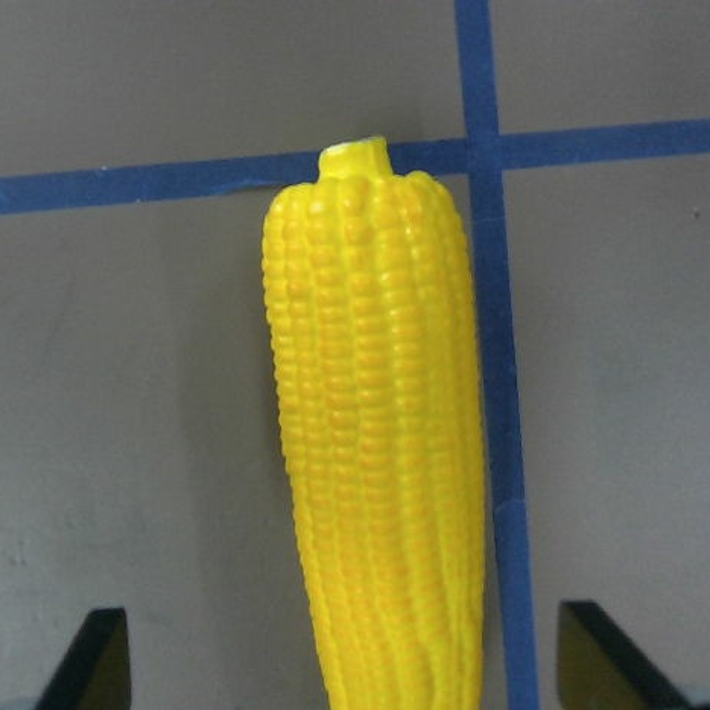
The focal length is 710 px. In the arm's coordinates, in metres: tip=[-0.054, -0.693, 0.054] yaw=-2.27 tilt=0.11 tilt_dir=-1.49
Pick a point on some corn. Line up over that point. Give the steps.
Corn: at (365, 251)
Where the gripper would land: (330, 601)
Gap right in the picture ≈ 0.007 m
Gap up in the picture ≈ 0.083 m
Picture right, in the arm's axes = (cos(yaw), sin(yaw)) = (cos(-2.27), sin(-2.27)) = (-0.644, -0.765)
Picture up, in the arm's axes = (-sin(yaw), cos(yaw)) = (0.765, -0.644)
Move = gap right × picture right + gap up × picture up = 0.007 × (-0.644, -0.765) + 0.083 × (0.765, -0.644) = (0.059, -0.059) m
Goal = tip + move = (-0.054, -0.693) + (0.059, -0.059) = (0.005, -0.752) m
Distance to move = √(0.059² + (-0.059)²) = 0.083 m
Lined up already (within 0.02 m)? 0.083 ≥ 0.02, so no
